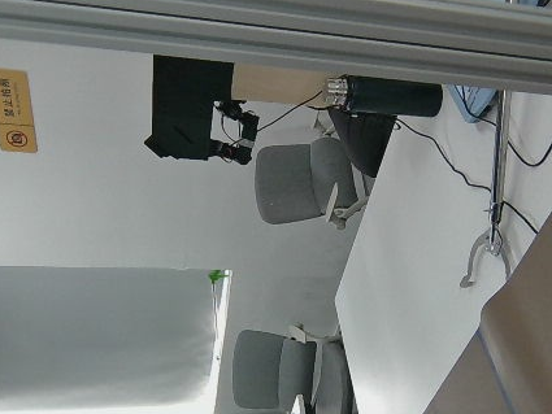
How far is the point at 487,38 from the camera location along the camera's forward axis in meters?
0.46

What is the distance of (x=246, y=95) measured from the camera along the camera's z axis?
3.971 ft

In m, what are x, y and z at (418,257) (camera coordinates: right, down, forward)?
(0.295, 0.104, 1.223)

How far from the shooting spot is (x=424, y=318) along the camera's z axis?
3.866ft

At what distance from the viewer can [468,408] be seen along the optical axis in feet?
2.62

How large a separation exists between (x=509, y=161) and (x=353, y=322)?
31.69 inches

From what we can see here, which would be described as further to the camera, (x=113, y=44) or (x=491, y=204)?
(x=491, y=204)

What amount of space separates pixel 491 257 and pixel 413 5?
0.61 metres

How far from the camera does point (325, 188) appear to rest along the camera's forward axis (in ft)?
8.18

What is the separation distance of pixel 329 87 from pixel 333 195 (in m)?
1.20

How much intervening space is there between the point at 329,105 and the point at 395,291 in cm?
43.7

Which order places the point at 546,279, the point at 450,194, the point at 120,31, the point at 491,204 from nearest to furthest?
the point at 120,31 < the point at 546,279 < the point at 491,204 < the point at 450,194

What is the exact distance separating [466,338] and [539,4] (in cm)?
53.6

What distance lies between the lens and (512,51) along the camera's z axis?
0.47 meters

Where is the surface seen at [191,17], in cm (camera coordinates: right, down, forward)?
(-5.8, -13.2, 43.2)

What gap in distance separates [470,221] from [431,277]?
0.586 ft

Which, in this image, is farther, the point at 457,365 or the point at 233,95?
the point at 233,95

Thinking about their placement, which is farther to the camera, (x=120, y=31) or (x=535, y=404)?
(x=535, y=404)

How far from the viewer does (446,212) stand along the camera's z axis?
3.645 ft

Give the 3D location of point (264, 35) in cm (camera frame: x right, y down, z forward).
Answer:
(-0.8, -12.3, 44.2)

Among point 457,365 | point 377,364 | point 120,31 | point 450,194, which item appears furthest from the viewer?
point 377,364

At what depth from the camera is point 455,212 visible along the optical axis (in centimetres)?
107.6

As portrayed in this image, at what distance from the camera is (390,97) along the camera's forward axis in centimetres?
115.0
